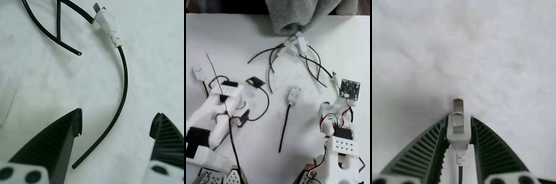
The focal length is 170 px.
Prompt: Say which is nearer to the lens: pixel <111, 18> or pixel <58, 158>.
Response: pixel <58, 158>

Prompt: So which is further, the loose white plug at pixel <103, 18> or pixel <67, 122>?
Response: the loose white plug at pixel <103, 18>

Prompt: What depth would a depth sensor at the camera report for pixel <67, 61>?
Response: 0.180 m

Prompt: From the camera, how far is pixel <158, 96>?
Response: 0.167 m

